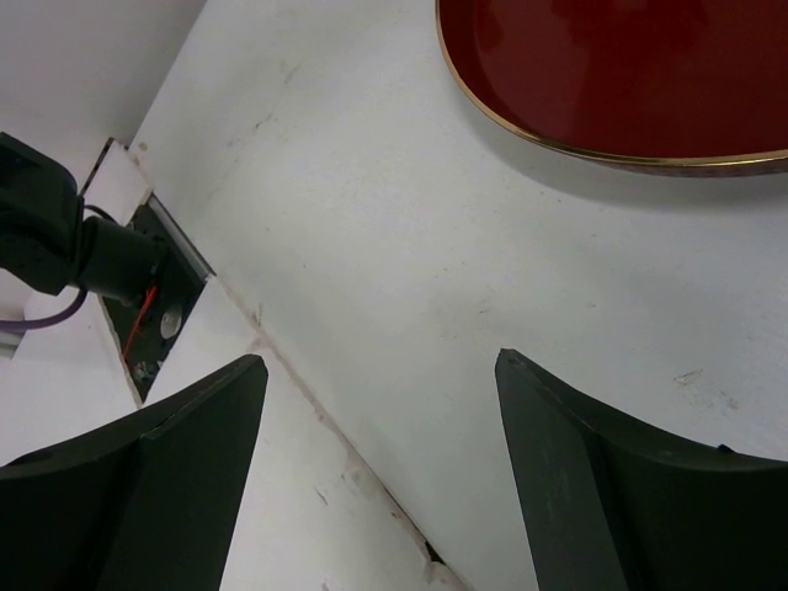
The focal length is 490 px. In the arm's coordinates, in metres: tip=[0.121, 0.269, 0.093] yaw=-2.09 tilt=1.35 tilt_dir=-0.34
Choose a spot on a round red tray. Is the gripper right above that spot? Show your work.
Round red tray: pixel (666, 86)
Going straight down, the gripper lands at: (498, 402)
Gap right in the picture: about 0.092 m
Gap up in the picture: about 0.111 m
Picture right, in the arm's axes = (cos(yaw), sin(yaw)) = (cos(-2.09), sin(-2.09)) = (-0.496, -0.868)
Picture up, in the arm's axes = (-sin(yaw), cos(yaw)) = (0.868, -0.496)
Move = gap right * picture right + gap up * picture up = 0.092 * (-0.496, -0.868) + 0.111 * (0.868, -0.496) = (0.051, -0.135) m
New position = tip + move = (0.121, 0.269) + (0.051, -0.135) = (0.172, 0.134) m
Length of the move = sqrt(0.051^2 + (-0.135)^2) = 0.144 m
Lined up (within 0.02 m)? 0.144 >= 0.02, so no
